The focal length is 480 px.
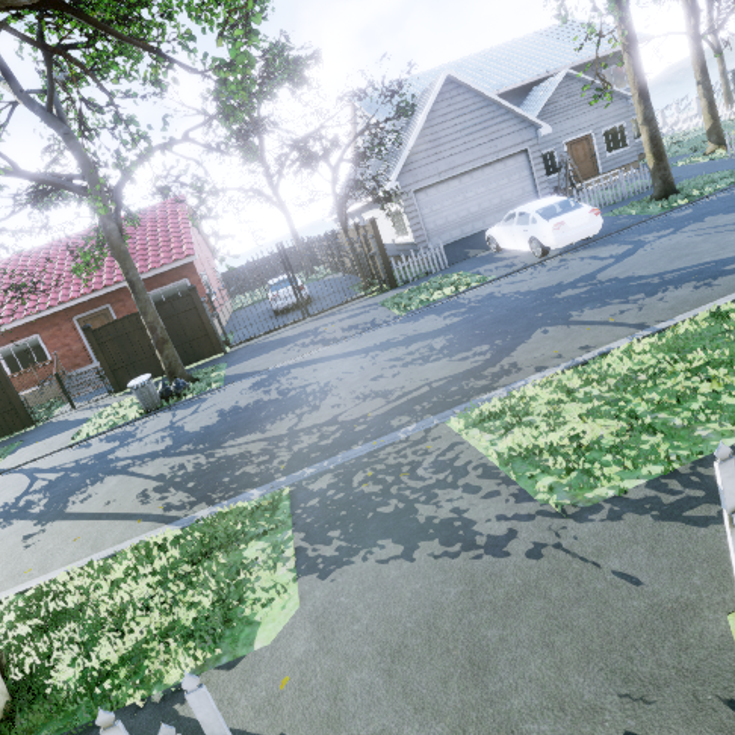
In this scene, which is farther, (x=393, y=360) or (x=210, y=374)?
(x=210, y=374)

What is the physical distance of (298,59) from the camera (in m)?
24.7

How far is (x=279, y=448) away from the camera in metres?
7.86

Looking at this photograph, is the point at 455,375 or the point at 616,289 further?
the point at 616,289

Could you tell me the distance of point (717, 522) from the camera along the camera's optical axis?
12.2ft

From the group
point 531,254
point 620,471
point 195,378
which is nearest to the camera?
point 620,471

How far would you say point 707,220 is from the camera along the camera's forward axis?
12383 mm

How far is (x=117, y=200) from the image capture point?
13654mm

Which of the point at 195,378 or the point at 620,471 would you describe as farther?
the point at 195,378

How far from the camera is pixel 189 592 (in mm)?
4818

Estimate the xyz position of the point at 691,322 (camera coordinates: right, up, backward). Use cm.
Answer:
(455, 65, -718)

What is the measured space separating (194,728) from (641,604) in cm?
314

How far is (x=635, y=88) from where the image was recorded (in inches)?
605

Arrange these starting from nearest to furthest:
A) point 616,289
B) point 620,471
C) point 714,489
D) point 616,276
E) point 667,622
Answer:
point 667,622
point 714,489
point 620,471
point 616,289
point 616,276

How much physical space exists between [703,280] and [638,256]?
295 cm

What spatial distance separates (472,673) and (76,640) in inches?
152

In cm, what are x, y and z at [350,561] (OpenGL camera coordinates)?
(-18, -180, -457)

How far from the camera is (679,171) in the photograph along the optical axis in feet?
67.1

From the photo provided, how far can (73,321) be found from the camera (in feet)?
67.9

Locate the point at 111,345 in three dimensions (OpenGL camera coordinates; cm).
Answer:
(-891, 78, -1613)

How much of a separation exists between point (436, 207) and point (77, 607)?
1788 cm

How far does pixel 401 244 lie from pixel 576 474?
1803cm

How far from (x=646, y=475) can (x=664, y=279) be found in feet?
21.0
